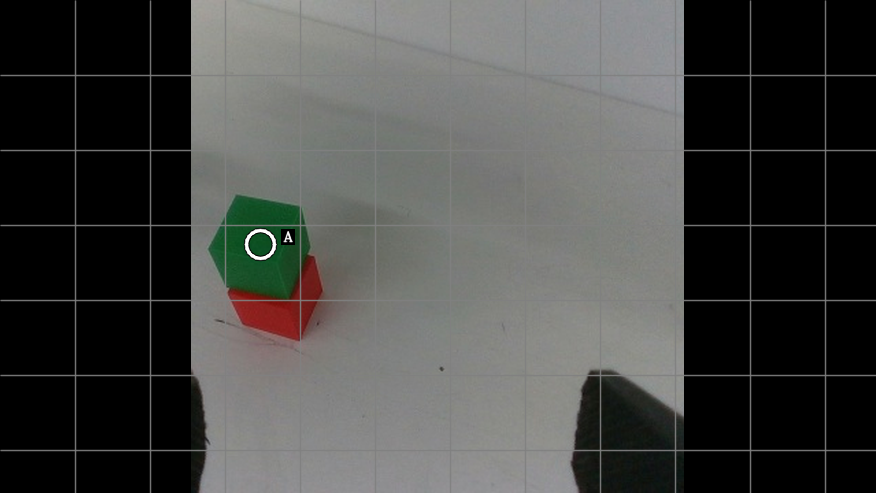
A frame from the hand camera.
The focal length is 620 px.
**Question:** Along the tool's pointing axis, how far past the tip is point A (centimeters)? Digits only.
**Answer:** 28.5

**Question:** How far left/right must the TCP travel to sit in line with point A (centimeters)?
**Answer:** left by 7.1

